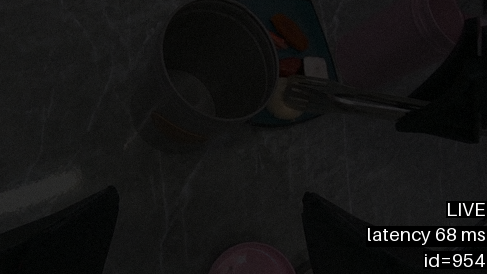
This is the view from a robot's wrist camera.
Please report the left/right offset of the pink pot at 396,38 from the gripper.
right by 231 millimeters

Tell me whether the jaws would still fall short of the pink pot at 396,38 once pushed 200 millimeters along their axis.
yes

